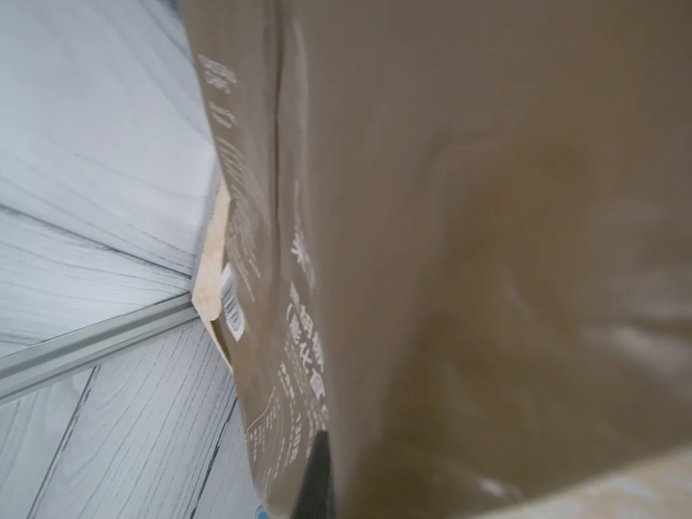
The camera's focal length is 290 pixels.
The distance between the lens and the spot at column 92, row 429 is 26 centimetres.
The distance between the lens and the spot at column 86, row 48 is 14 centimetres.
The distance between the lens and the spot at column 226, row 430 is 31 centimetres.
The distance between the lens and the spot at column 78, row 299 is 25 centimetres.
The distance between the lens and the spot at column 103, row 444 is 26 centimetres.
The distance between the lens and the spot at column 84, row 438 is 26 centimetres.
